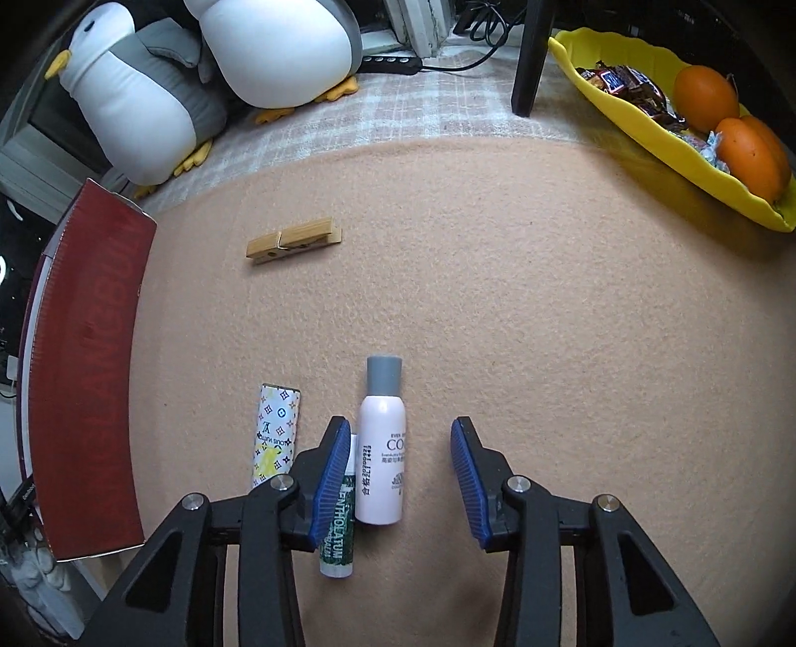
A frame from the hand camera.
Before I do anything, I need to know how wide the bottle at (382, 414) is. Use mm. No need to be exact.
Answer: 18 mm
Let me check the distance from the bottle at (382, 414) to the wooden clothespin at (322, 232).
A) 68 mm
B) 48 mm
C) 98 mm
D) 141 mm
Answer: C
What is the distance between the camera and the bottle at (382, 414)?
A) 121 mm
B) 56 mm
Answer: A
